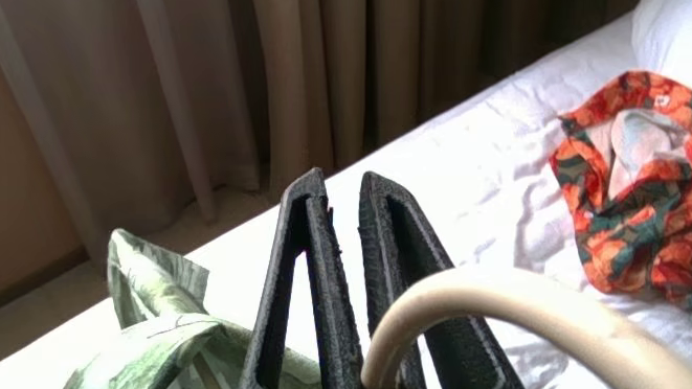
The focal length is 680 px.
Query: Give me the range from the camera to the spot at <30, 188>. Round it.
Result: Approx. 1.8 m.
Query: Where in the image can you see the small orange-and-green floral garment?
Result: <671, 197>
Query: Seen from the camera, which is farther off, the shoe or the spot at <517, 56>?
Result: Not in view.
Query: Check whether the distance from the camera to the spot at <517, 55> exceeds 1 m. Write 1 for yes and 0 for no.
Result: 1
